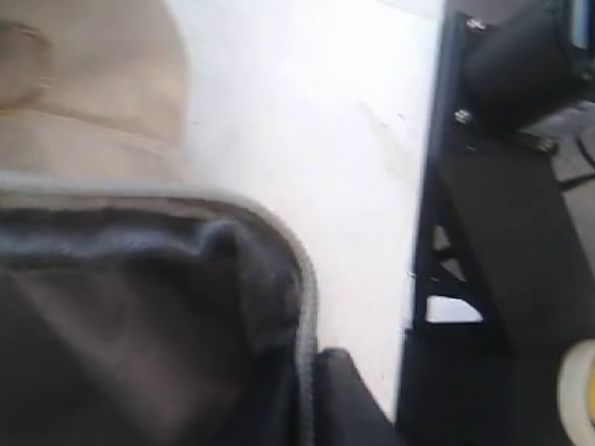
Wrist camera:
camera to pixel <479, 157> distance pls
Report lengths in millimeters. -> About 461 millimeters from the camera.
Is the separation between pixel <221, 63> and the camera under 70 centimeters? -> Yep.
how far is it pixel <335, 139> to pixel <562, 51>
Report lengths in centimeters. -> Roughly 14.1 centimeters.
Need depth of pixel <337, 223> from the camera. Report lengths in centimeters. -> Depth: 40.8 centimeters.
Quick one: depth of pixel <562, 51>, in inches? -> About 14.8 inches.
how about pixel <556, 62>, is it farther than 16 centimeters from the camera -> Yep.
